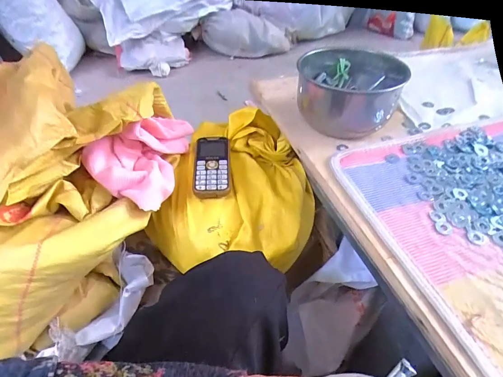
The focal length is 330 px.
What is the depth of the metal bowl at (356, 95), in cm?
54.9
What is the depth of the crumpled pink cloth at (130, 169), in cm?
50.3
